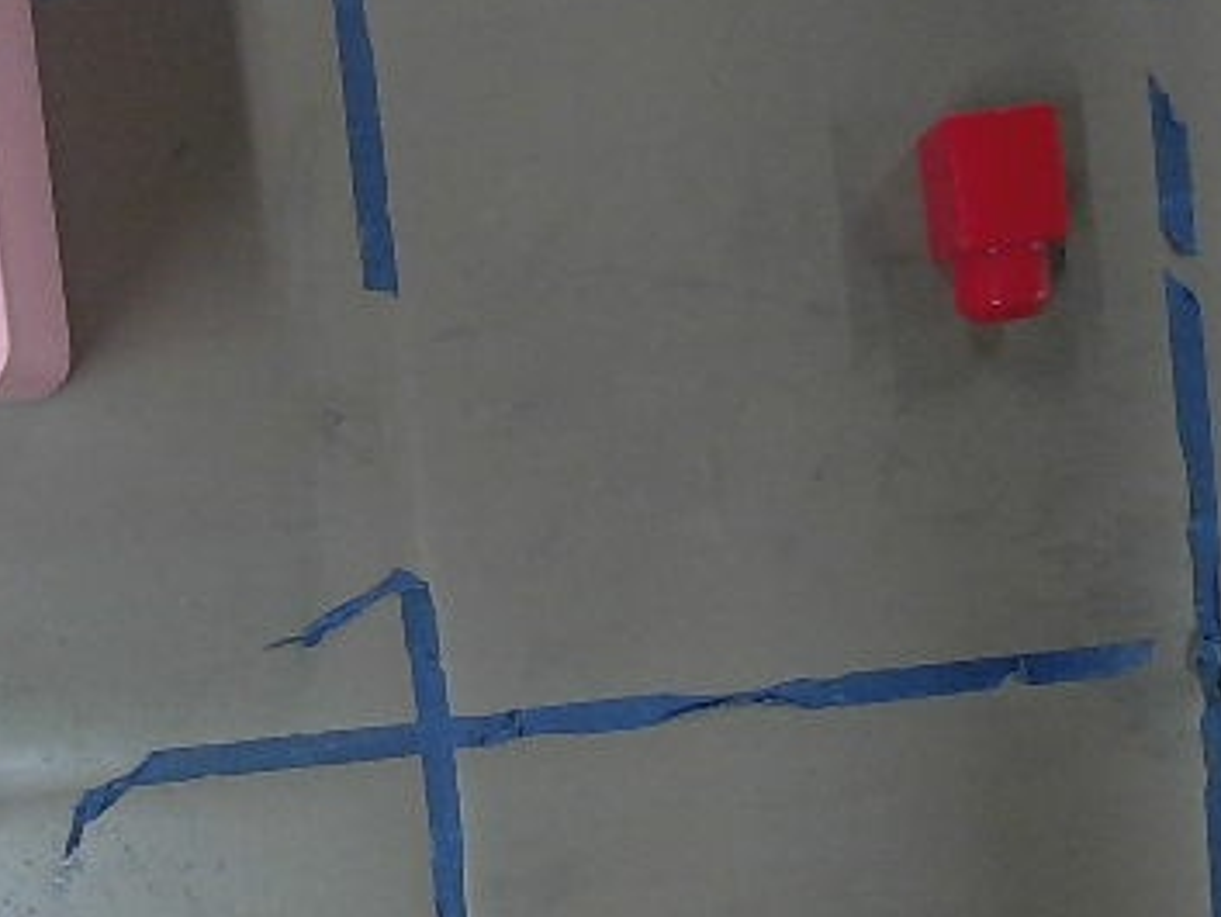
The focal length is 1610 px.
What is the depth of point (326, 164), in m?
0.477
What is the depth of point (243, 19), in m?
0.473
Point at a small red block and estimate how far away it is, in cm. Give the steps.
Position in the image: (997, 198)
Endpoints: (988, 113), (1009, 320)
Span in the image = sqrt((1009 - 988)**2 + (320 - 113)**2) = 208 px
True span ~ 5.7 cm
Distance = focal length * true span / span in the image = 1610 * 5.7 / 208 = 44.1 cm
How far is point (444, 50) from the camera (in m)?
0.474
